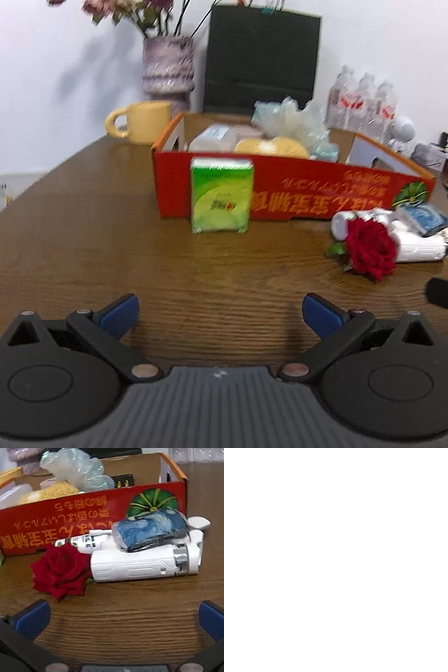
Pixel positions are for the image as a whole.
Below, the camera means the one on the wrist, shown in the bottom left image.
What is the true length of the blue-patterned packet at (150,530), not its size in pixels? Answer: 73 mm.
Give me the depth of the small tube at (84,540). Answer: 247 mm.
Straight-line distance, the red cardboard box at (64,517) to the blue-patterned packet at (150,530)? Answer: 107 mm.
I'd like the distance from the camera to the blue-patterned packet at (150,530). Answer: 208 mm.
